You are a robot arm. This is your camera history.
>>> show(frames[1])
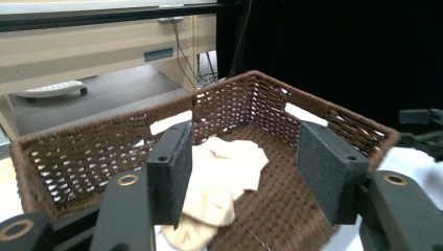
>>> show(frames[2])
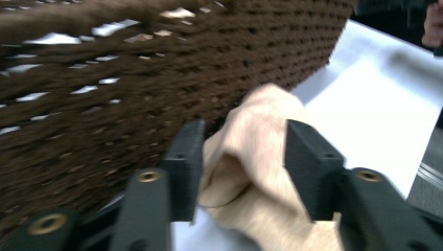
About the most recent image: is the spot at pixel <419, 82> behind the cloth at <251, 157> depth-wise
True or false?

True

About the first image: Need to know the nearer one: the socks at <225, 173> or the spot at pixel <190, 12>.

That's the socks at <225, 173>.

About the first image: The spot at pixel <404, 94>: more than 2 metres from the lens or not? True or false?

False

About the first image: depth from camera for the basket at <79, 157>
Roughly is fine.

Close to 0.29 metres.

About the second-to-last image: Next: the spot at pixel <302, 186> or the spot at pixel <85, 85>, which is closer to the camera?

The spot at pixel <302, 186> is the nearer one.

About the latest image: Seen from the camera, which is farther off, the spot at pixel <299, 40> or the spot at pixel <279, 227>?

Probably the spot at pixel <299, 40>.

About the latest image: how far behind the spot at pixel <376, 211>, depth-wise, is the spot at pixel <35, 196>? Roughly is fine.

The spot at pixel <35, 196> sits 0.05 metres further back.

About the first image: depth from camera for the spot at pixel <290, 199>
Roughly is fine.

0.34 metres.

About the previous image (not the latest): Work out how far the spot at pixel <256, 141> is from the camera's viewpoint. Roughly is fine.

The spot at pixel <256, 141> sits about 0.45 metres away.

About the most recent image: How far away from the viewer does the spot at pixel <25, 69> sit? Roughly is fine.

0.07 metres.

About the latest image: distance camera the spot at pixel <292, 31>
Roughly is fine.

0.19 metres, roughly.

